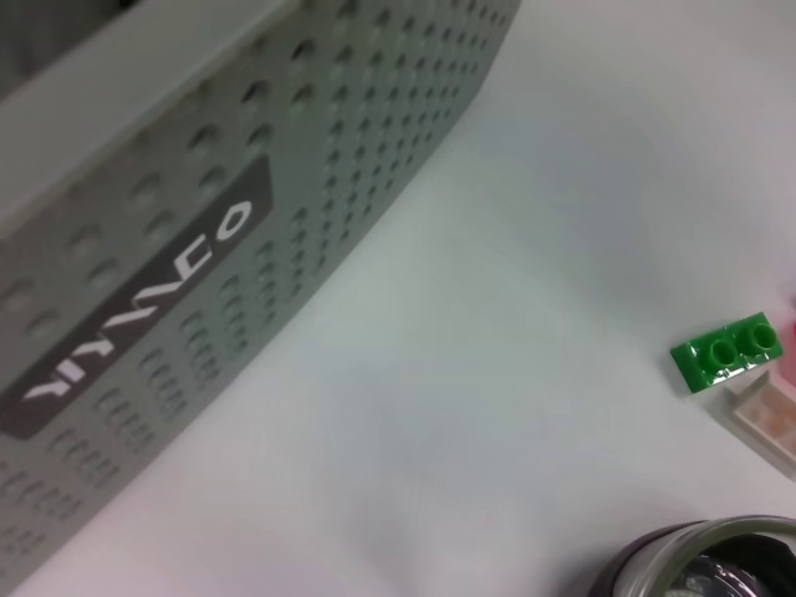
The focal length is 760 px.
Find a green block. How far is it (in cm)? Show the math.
Position in the image: (719, 355)
Edge pixels: (681, 371), (775, 332)
Apparent size = √((775 − 681)² + (371 − 332)²) = 102 px
Actual size ≈ 3.2 cm
Distance from the camera = focal length × actual size ÷ apparent size = 760 × 3.2 ÷ 102 = 23.8 cm
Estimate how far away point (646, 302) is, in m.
0.247
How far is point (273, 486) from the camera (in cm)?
21.0
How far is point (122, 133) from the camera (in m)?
0.075
